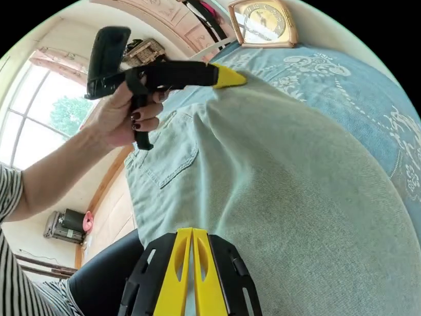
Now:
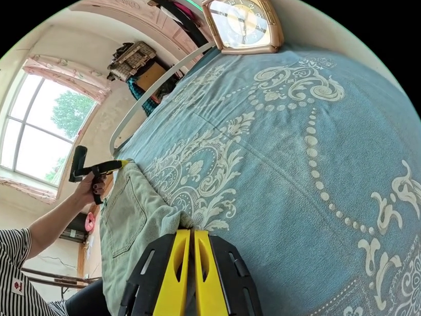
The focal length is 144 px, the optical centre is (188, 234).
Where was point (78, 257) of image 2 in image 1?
[75, 258]
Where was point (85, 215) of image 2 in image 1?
[83, 214]
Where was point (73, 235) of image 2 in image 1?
[70, 234]
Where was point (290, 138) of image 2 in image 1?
[329, 88]
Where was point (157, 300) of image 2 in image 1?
on the gripper
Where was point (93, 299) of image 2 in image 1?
[114, 262]
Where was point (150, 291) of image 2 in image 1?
on the gripper
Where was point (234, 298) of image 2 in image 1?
on the gripper
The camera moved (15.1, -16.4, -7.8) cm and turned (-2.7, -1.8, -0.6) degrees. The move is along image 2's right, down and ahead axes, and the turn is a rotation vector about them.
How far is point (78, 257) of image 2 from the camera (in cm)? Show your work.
In image 1: (75, 258)
Lens distortion: too large to triangulate
Estimated depth: about 306.2 cm
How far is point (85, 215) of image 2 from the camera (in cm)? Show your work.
In image 1: (83, 214)
Lens distortion: too large to triangulate
Estimated depth: about 316.2 cm
